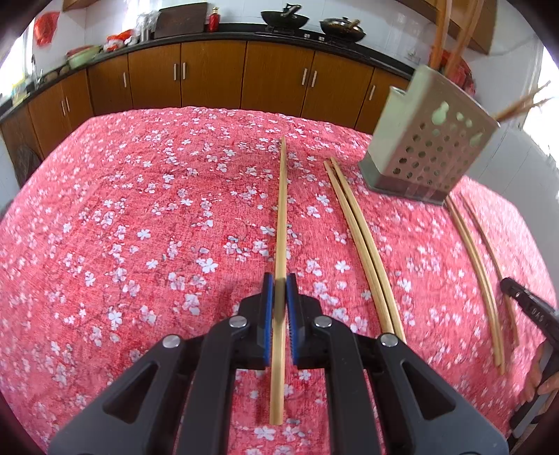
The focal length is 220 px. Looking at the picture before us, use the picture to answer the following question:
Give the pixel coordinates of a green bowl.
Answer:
(82, 56)

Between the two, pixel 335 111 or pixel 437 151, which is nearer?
pixel 437 151

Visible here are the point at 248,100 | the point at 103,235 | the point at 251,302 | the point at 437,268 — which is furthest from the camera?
the point at 248,100

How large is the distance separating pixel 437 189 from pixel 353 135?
0.472 feet

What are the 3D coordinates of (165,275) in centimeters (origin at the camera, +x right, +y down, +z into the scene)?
(-6.8, 2.8, 11.4)

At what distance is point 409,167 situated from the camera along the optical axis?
0.176 m

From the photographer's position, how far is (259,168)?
192 mm

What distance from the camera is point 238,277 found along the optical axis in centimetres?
12.3

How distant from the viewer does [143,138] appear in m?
0.203

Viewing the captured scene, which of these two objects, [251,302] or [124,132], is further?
[124,132]

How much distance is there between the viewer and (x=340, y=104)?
1088 millimetres

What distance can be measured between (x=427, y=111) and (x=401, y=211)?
10.2cm

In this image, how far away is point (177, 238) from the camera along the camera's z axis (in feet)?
0.431

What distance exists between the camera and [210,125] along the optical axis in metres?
0.234

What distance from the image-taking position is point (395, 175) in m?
0.186

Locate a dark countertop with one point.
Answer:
[237,29]

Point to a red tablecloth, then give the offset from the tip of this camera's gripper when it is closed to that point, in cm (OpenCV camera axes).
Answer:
(139, 216), offset (-10.3, -4.3, 0.5)

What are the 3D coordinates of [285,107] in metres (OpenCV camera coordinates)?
(0.038, -0.701, 1.114)

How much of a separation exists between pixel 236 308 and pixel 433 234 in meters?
0.197

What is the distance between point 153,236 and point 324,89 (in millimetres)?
1238
